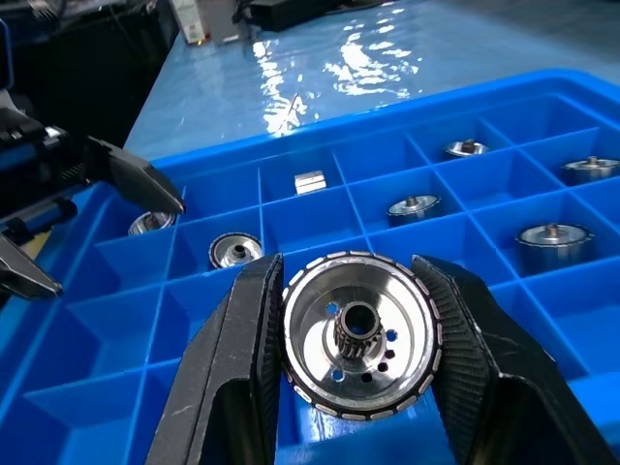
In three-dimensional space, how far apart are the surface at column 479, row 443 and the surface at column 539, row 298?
approx. 0.128 m
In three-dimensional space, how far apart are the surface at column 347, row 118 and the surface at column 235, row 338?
approx. 0.224 m
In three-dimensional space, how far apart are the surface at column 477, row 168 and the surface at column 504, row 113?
approx. 0.063 m
